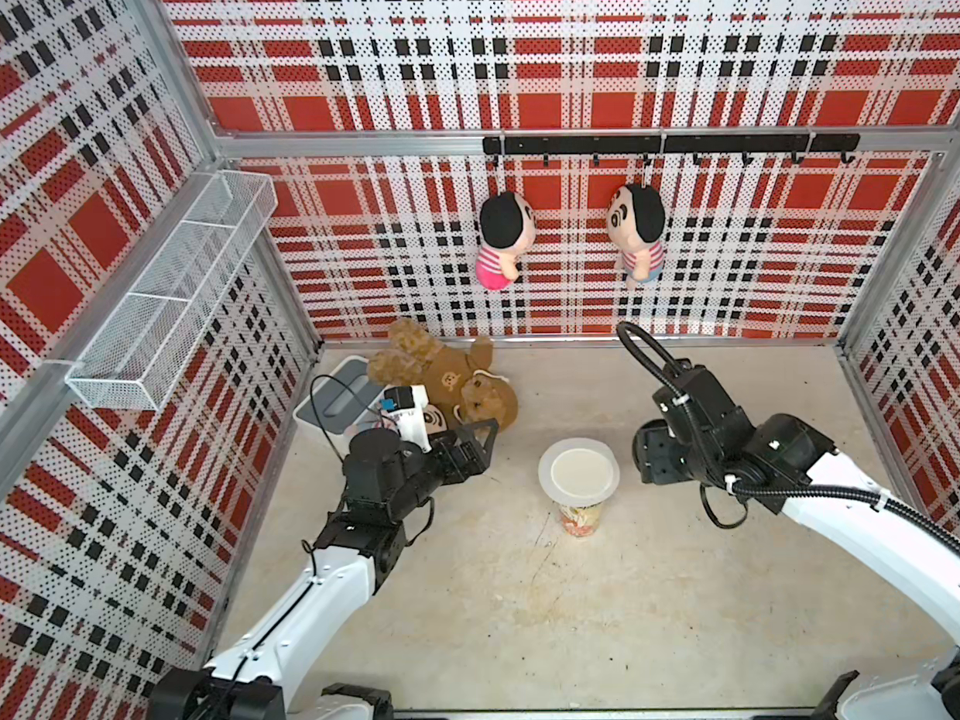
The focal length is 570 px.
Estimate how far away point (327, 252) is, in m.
1.100
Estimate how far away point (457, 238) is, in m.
1.090
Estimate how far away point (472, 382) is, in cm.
103.0
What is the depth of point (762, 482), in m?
0.508
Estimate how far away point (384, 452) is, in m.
0.633
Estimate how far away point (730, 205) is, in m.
1.043
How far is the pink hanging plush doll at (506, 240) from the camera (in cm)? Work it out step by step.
Actual size ≈ 16.7 cm
Endpoints: (506, 190), (506, 289)
Size in the image = 289 - 190 = 99 px
Depth = focal length · actual size / size in the image = 570 · 16.7 / 99 = 96.2 cm
